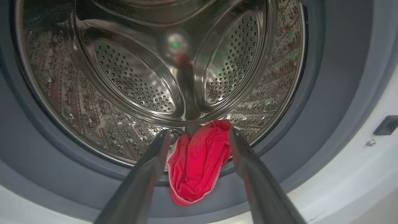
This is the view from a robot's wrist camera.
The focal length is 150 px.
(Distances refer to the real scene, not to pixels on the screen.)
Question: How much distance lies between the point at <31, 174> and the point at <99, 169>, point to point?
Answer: ~81 mm.

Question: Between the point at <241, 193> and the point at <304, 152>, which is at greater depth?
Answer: The point at <241, 193>.

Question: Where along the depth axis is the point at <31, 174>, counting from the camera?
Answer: ~141 mm.

